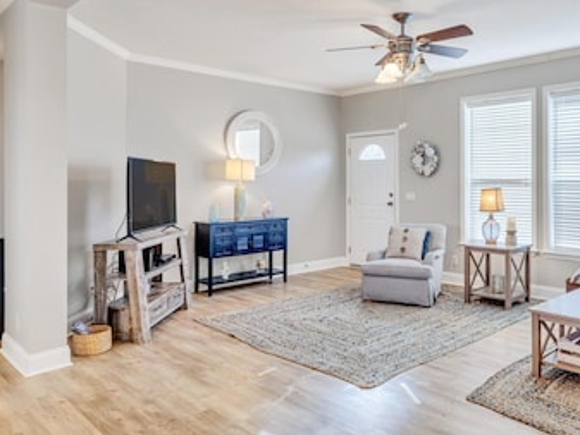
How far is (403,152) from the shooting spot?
261 inches

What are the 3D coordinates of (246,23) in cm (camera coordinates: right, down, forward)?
(-34, -166, 431)

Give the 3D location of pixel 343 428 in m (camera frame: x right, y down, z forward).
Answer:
(0.30, 1.09, 2.69)

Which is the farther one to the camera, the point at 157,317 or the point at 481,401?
the point at 157,317

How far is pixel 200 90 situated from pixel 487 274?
3.93 metres

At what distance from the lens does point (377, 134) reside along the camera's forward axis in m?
6.99

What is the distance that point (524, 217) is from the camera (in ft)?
17.7

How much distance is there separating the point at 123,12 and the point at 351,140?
155 inches

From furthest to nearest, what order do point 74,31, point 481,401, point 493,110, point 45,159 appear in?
point 493,110, point 74,31, point 45,159, point 481,401

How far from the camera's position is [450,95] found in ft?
19.7

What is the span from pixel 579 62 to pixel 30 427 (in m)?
5.38

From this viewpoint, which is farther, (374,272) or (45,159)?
(374,272)

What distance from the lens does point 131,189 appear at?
452 cm

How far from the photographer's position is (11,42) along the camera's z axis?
150 inches

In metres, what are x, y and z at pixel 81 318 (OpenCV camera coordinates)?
(-1.76, 0.86, 4.76)

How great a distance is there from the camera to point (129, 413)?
301 cm

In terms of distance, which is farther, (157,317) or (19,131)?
(157,317)

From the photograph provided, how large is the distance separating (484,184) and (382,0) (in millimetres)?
2974

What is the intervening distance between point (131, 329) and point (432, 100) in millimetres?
4308

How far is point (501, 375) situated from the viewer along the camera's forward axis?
3.20 meters

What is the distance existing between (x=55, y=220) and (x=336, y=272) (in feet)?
13.4

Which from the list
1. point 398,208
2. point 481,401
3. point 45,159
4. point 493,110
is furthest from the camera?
point 398,208

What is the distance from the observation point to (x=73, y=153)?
4.70 m
